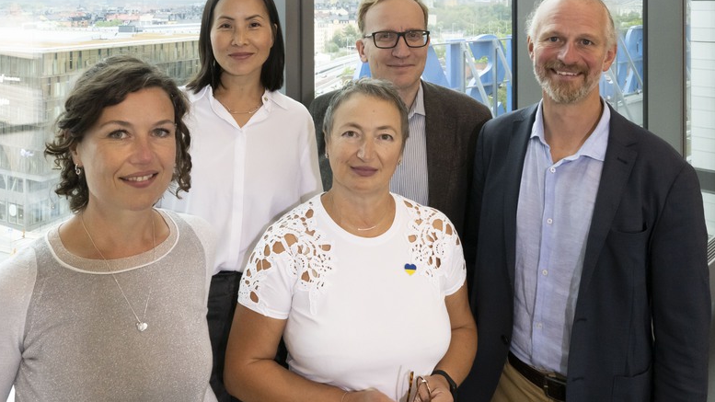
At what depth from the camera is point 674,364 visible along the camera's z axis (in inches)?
85.8

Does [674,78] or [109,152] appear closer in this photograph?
[109,152]

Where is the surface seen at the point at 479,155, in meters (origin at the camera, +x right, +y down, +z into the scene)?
(0.42, -0.16, 2.52)

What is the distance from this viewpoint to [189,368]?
5.71 ft

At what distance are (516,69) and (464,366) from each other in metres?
2.78

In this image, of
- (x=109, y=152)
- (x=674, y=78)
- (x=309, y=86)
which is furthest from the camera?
(x=674, y=78)

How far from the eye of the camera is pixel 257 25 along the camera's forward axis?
2346 mm

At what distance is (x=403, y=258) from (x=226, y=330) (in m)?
0.69

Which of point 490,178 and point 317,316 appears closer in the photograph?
point 317,316

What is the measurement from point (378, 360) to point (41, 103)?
4.29ft

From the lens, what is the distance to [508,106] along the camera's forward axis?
15.0 ft

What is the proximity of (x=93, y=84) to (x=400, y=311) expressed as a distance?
0.97 metres

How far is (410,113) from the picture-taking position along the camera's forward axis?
2638 mm

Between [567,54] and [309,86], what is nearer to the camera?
[567,54]

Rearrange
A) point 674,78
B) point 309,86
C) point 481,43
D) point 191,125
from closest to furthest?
point 191,125
point 309,86
point 481,43
point 674,78

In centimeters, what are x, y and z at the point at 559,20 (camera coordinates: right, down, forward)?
(63, -57, 232)

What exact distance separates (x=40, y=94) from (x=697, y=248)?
2.01 metres

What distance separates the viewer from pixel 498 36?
4392mm

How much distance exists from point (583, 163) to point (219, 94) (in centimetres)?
117

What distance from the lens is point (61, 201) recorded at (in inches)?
93.4

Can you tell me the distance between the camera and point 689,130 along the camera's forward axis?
7180mm

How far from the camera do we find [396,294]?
1996 mm

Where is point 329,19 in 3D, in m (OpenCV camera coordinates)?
(-0.12, -0.78, 3.15)
